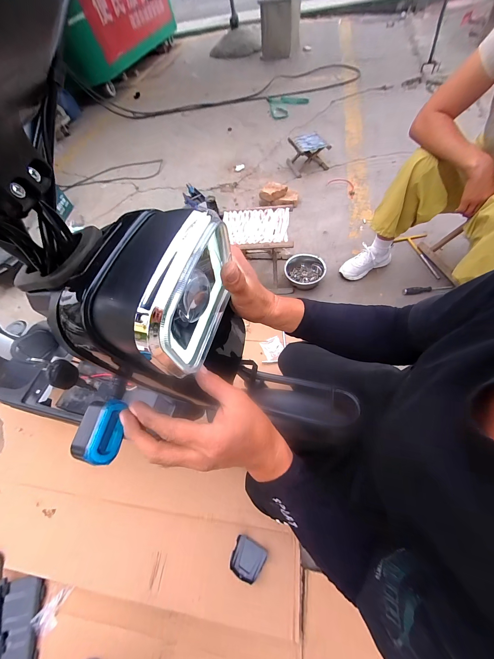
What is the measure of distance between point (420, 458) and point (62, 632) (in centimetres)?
104.1

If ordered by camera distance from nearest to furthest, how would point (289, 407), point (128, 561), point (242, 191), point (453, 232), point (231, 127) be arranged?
point (289, 407)
point (128, 561)
point (453, 232)
point (242, 191)
point (231, 127)

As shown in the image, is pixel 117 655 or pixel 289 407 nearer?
pixel 289 407

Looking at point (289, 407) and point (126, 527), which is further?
point (126, 527)

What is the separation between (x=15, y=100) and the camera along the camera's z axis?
0.170m

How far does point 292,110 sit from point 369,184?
3.732ft

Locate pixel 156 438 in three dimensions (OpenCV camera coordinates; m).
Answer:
(-0.084, 0.101, 0.234)

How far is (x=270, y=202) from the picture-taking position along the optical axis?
1.468 meters

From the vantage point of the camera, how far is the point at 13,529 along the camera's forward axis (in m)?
0.790

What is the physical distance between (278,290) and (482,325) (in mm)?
905

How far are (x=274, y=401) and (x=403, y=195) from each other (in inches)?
31.46

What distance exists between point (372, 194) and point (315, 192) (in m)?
0.335

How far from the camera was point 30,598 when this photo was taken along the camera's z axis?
70.2 cm

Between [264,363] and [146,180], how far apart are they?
5.614 feet

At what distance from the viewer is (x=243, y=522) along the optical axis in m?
0.742

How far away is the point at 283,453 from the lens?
0.284 meters

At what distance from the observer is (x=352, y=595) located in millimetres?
286

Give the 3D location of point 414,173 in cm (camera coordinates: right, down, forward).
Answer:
(52.2, -48.4, 78.4)

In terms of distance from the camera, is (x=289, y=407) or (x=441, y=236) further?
(x=441, y=236)

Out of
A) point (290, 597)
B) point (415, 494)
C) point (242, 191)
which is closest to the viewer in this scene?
point (415, 494)

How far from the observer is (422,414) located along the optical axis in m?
0.269

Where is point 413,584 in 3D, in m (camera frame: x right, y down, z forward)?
(0.156, 0.237, 0.235)

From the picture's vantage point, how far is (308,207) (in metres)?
1.439
